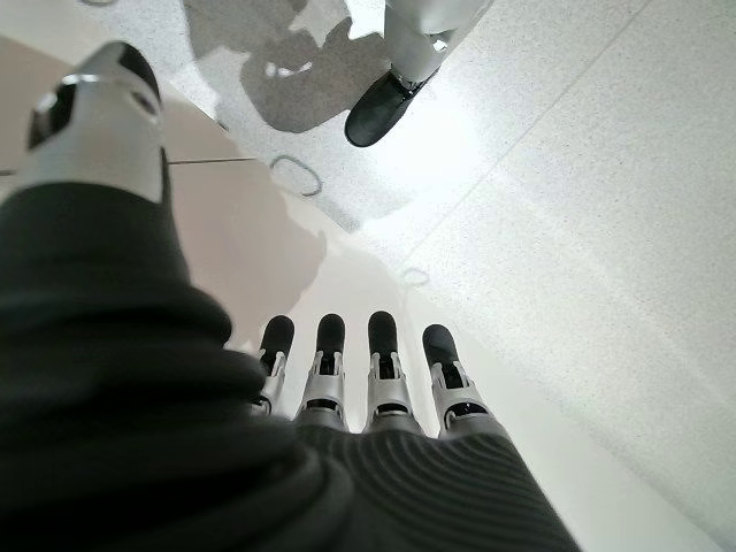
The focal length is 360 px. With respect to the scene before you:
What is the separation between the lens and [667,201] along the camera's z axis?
1.876 ft

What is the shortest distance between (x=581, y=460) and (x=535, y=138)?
0.480m

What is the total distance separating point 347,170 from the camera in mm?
555

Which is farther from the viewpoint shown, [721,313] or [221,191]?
[721,313]

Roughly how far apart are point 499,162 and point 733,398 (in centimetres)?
62.4

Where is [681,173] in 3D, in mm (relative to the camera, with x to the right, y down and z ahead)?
(510, -123, 560)

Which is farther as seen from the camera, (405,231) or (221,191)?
(405,231)

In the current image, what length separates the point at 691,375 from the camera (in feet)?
2.142

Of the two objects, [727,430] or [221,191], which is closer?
[221,191]

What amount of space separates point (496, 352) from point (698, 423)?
0.410 meters

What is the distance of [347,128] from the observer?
52.6 cm

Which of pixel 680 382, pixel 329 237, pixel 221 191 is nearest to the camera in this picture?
pixel 221 191

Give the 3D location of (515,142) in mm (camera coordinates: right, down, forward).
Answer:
(257, -168, 546)

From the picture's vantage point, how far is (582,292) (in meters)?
0.613

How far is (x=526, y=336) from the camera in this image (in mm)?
633

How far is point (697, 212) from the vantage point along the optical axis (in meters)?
0.576

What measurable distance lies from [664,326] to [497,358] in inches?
11.00

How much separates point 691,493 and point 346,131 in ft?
3.125

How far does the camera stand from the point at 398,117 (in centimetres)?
52.1

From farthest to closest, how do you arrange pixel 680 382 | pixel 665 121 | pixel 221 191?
pixel 680 382 > pixel 665 121 > pixel 221 191

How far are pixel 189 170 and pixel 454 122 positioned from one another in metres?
0.399

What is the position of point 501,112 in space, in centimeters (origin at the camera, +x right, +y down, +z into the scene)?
(23.2, -20.8, 53.5)

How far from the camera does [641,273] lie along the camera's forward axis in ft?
1.980
